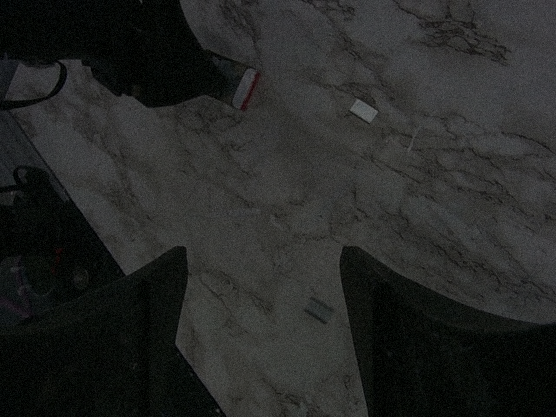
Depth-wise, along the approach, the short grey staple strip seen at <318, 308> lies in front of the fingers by 36 mm.
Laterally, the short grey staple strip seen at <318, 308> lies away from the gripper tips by 40 mm right.
